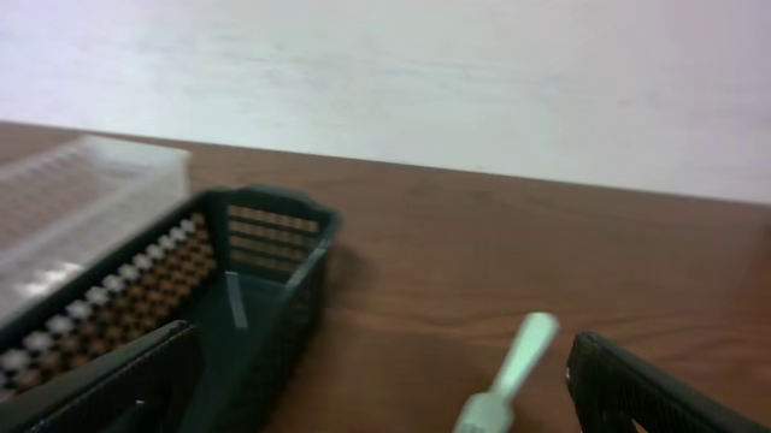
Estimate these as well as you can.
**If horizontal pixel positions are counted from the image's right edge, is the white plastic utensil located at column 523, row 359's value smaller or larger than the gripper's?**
smaller

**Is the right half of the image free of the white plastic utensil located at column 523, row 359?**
no

